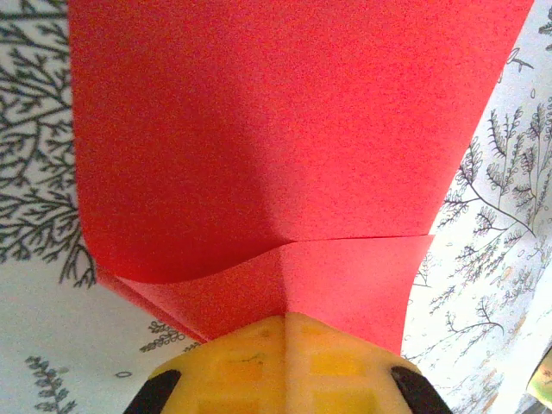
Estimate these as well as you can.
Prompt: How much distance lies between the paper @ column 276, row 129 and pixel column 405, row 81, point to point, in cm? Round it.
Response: roughly 4 cm

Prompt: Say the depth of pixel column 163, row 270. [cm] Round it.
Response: That's 7 cm.

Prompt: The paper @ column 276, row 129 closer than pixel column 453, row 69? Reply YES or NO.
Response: YES.

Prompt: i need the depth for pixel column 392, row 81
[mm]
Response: It's roughly 77 mm from the lens.

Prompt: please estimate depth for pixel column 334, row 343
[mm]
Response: 72 mm.

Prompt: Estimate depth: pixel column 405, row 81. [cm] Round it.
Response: Approximately 8 cm.

